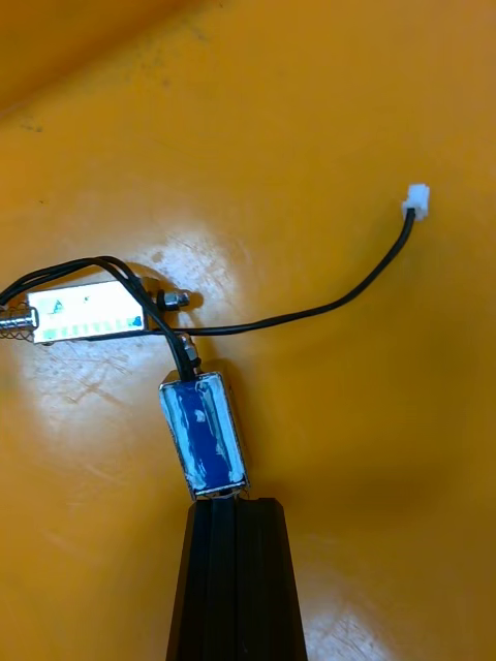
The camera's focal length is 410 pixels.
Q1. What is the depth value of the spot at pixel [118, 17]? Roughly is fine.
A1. roughly 10 cm

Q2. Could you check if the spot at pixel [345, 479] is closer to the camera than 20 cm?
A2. yes

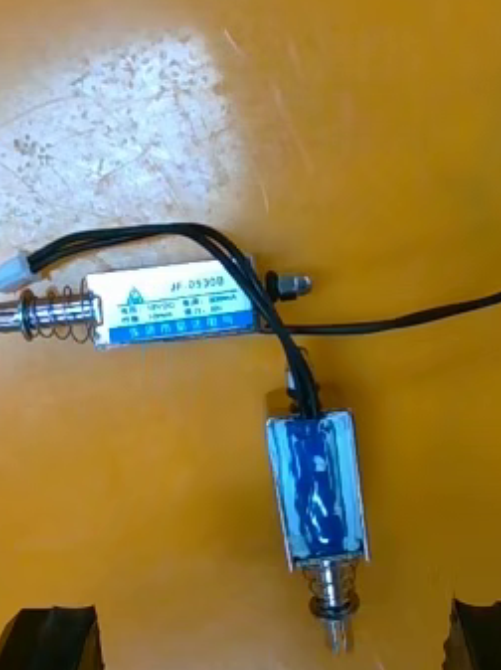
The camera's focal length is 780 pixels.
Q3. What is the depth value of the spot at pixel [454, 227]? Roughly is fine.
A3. roughly 15 cm

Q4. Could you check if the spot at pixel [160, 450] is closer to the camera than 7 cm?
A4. no

